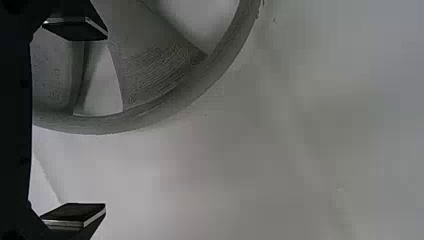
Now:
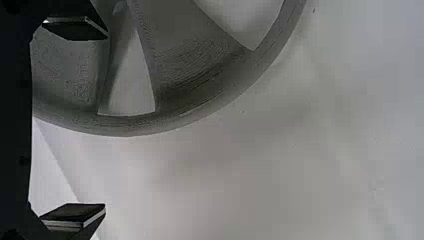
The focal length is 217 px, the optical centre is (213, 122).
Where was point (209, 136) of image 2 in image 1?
[174, 136]
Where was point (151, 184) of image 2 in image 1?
[121, 181]
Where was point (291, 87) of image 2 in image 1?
[251, 90]
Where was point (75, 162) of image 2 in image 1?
[53, 160]
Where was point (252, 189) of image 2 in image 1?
[215, 187]
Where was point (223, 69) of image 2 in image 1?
[183, 74]
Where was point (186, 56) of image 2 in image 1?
[150, 62]
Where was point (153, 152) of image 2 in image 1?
[123, 151]
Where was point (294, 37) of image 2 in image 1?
[254, 43]
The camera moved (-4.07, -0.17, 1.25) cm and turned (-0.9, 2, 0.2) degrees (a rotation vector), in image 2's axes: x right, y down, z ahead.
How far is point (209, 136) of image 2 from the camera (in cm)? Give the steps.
Match in image 1: (174, 136)
Lens distortion: small
With the camera's turn undone = (174, 136) rotated by (0.9, -2, -0.2) degrees = (166, 133)
Shift in x = 166 - 209 = -43 px
Pixels from centre = 166 - 213 = -47 px
Depth = (focal length * move right - pixels from centre * move ahead) / shift = (217 * (-4.07) - (-47) * 1.25) / (-43) = (-883.19 - (-58.75)) / (-43) = -824.44 / (-43) = 19.2 cm
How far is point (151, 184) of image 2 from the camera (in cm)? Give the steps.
Match in image 1: (121, 181)
Lens distortion: small
With the camera's turn undone = (121, 181) rotated by (0.9, -2, -0.2) degrees = (113, 179)
Shift in x = 113 - 151 = -38 px
Pixels from centre = 113 - 213 = -100 px
Depth = (focal length * move right - pixels from centre * move ahead) / shift = (217 * (-4.07) - (-100) * 1.25) / (-38) = (-883.19 - (-125)) / (-38) = -758.19 / (-38) = 20.0 cm
